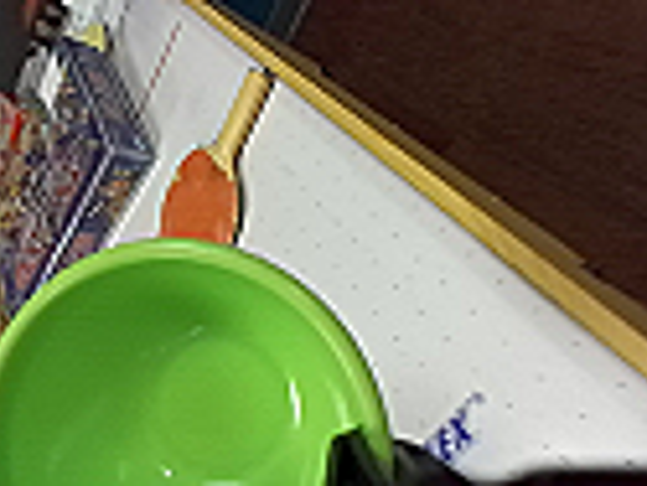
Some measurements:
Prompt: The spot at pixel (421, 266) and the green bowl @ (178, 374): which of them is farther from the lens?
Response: The spot at pixel (421, 266)

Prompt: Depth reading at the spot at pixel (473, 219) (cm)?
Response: 28.0 cm

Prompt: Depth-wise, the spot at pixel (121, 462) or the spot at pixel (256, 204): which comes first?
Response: The spot at pixel (121, 462)

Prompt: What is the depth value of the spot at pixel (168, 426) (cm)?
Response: 17.2 cm

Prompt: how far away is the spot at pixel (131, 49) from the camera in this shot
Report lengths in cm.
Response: 70.3 cm

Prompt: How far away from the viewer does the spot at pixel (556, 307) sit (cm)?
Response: 25.9 cm

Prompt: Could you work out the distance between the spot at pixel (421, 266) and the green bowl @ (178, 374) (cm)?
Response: 19.3 cm

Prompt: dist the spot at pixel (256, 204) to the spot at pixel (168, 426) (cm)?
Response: 29.7 cm

